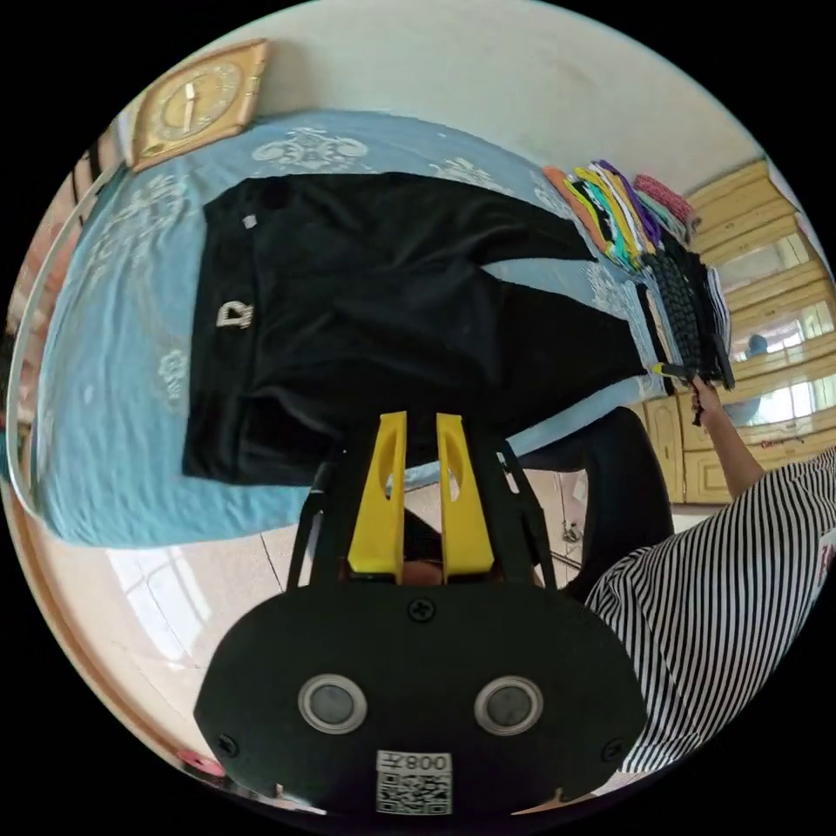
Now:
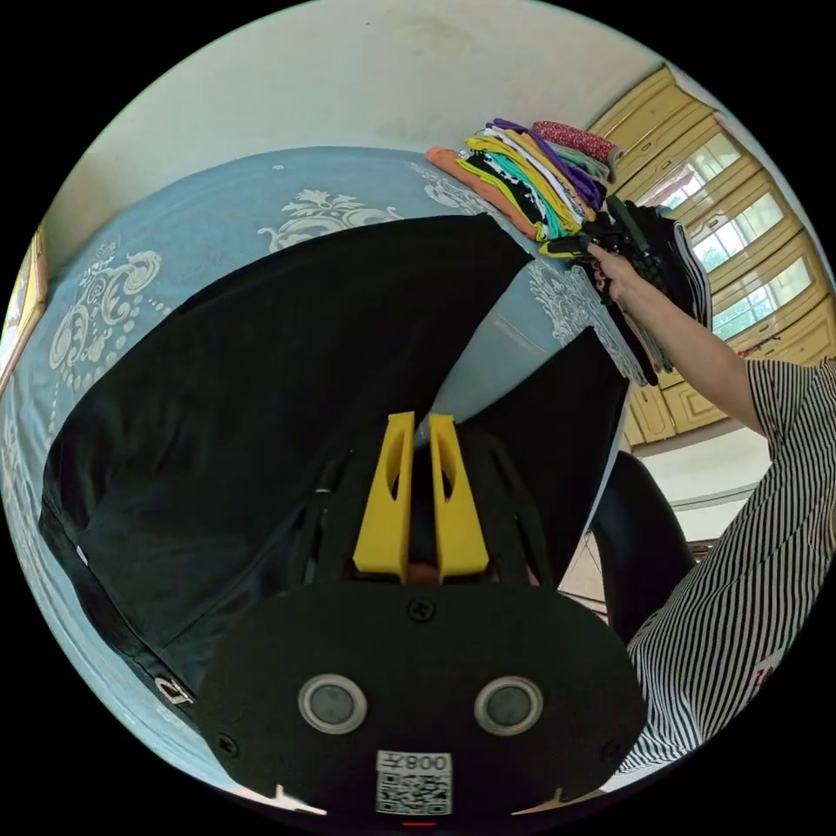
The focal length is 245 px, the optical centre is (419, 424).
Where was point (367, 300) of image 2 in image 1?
[484, 219]
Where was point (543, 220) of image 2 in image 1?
[613, 241]
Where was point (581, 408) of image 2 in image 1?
[597, 344]
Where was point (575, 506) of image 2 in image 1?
[577, 384]
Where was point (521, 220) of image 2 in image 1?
[597, 236]
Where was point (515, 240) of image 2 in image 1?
[587, 246]
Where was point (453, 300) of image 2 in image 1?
[530, 244]
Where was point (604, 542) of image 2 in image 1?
[594, 468]
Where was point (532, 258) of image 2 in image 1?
[596, 260]
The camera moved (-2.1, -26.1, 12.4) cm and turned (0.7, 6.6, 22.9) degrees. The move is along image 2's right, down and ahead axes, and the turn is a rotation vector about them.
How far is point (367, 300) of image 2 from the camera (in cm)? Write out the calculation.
In image 1: (484, 219)
Lens distortion: too large to triangulate
Estimated depth ≈ 24.2 cm
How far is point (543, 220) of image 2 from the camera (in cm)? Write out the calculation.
In image 1: (613, 241)
Lens distortion: too large to triangulate
Estimated depth ≈ 42.9 cm
